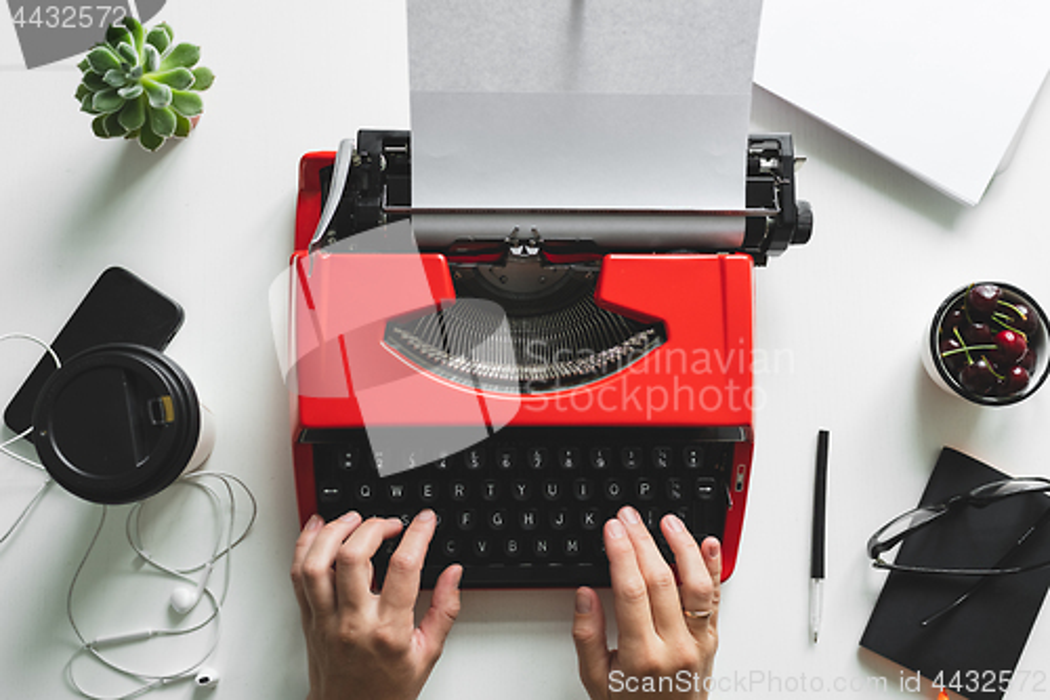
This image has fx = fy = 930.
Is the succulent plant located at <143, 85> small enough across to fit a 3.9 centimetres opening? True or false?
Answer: False
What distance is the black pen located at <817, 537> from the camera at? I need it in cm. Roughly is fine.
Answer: Somewhere near 62 centimetres.
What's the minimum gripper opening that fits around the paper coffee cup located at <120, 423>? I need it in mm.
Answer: My estimate is 91 millimetres.
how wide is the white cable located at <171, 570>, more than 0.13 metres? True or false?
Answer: False
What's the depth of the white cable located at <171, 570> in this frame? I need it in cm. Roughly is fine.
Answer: About 61 centimetres.
